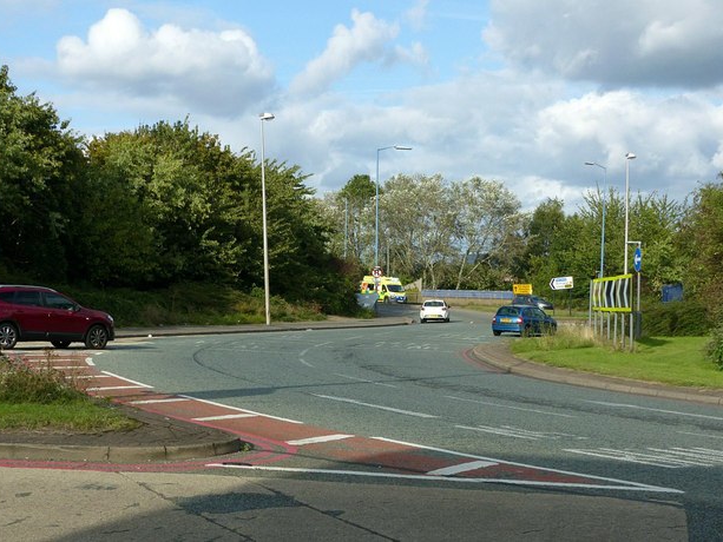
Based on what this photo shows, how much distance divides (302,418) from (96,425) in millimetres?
3717

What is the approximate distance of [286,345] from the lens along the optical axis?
103ft

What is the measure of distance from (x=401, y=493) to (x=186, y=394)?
8.52 m

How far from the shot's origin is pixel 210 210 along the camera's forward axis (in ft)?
166

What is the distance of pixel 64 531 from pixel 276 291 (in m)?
50.8

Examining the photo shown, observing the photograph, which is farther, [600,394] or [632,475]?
[600,394]

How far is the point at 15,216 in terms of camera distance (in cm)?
3936

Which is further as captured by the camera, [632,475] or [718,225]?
[718,225]

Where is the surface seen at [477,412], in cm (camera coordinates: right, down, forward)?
(180, 221, 1459)

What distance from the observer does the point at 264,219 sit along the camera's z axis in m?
47.7

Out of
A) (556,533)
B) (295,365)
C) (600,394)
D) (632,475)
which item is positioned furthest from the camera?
(295,365)

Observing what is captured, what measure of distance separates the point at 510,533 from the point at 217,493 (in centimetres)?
256

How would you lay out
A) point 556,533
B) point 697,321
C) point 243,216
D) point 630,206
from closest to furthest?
1. point 556,533
2. point 697,321
3. point 243,216
4. point 630,206

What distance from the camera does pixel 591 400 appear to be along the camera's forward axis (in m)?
17.3

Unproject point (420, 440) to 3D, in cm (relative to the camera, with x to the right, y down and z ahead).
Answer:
(73, 208, 1153)

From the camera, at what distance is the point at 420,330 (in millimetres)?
47085

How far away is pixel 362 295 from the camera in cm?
6719

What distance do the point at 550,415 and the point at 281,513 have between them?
26.4 feet

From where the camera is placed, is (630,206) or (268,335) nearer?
(268,335)

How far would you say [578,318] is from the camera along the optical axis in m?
64.0

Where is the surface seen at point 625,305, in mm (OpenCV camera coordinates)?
(7736, 1019, 27398)

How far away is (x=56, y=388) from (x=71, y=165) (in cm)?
3365

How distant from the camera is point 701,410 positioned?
16.0 metres
